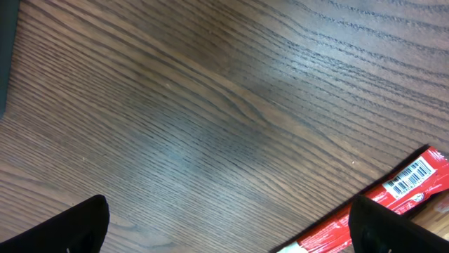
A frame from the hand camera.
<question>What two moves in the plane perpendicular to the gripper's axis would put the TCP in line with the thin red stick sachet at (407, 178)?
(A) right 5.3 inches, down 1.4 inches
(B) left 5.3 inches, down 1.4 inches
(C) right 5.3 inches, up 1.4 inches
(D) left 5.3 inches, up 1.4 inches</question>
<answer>(A) right 5.3 inches, down 1.4 inches</answer>
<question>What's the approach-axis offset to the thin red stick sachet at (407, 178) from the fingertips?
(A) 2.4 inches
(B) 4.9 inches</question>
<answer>(A) 2.4 inches</answer>
